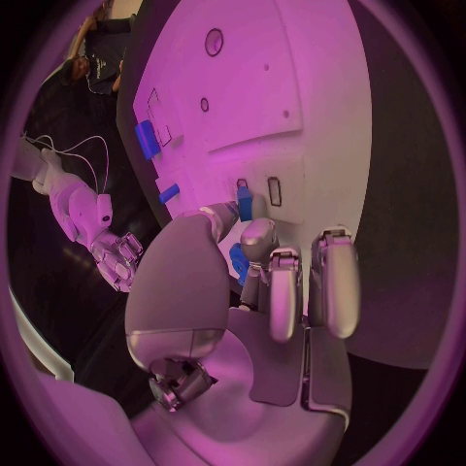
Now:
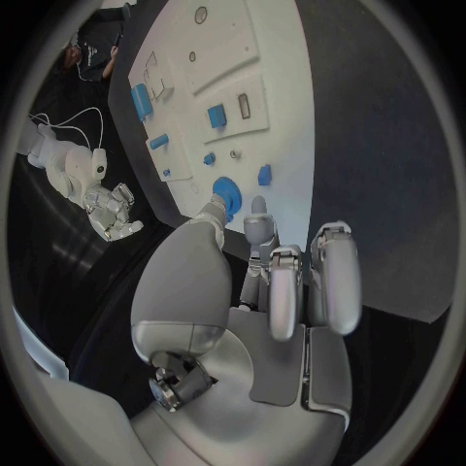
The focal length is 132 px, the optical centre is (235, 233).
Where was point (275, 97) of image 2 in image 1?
[315, 189]
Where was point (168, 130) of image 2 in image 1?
[179, 180]
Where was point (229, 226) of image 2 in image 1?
hidden
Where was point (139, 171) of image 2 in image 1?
[150, 198]
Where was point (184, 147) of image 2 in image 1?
[198, 201]
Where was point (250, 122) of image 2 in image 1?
[281, 212]
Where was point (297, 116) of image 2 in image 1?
[338, 217]
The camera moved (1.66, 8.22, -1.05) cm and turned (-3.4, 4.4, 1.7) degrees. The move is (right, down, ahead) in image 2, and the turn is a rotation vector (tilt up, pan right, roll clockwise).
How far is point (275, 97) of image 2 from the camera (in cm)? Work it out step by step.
In image 1: (315, 189)
Lens distortion: too large to triangulate
Estimated depth ≈ 11.3 cm
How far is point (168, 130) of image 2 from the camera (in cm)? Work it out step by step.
In image 1: (179, 180)
Lens distortion: too large to triangulate
Estimated depth ≈ 21.5 cm
